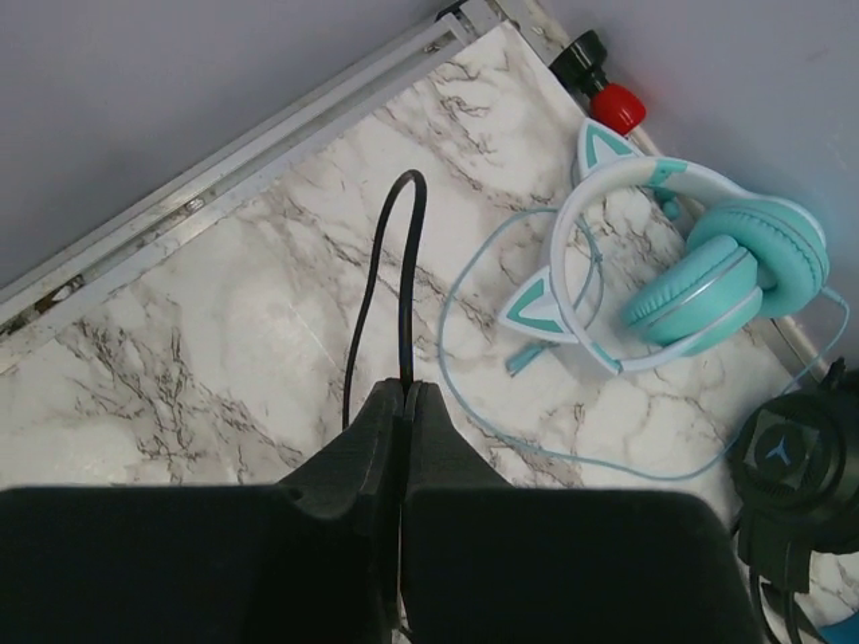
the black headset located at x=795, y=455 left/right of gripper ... right
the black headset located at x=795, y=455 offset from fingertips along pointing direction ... 67 millimeters
